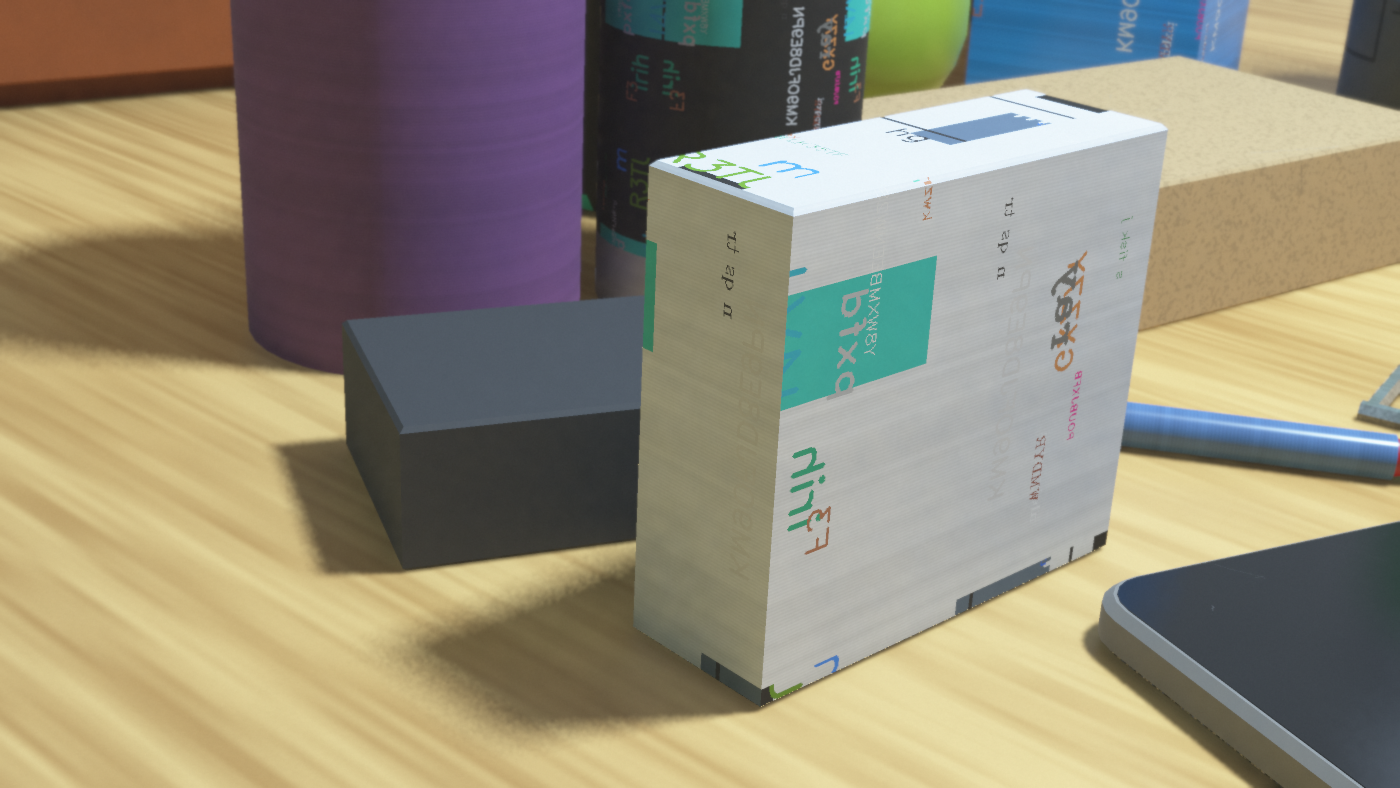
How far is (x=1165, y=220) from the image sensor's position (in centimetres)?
38.6

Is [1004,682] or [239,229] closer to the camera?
[1004,682]

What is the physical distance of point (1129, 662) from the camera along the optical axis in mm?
260

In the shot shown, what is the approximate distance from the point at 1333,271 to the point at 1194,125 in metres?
0.049

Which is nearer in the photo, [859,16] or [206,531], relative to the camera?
[206,531]

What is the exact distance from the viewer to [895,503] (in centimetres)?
25.3

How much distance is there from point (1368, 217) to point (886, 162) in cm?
23.7

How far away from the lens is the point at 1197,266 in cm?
39.9

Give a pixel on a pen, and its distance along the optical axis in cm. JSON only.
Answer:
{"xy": [1262, 440], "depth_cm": 32.7}

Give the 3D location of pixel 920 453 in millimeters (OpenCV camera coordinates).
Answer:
(31, 8, 253)

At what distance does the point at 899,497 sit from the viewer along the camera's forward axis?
0.831 ft

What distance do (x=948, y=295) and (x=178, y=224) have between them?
251mm

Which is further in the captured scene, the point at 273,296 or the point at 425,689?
the point at 273,296

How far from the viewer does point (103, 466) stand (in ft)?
1.015

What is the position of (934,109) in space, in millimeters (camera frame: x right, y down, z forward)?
(36, -43, 271)

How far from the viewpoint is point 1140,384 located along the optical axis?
0.367 m

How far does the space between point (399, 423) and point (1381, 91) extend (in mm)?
393

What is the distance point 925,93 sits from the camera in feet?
1.478
